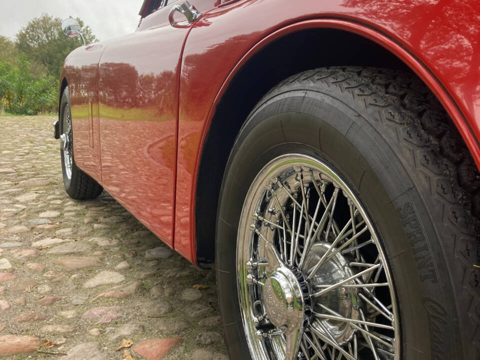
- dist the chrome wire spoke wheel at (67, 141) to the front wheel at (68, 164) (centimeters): 13.9
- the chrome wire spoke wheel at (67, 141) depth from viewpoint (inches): 136.4
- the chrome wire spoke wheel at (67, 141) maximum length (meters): 0.386
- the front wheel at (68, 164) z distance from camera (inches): 139.4
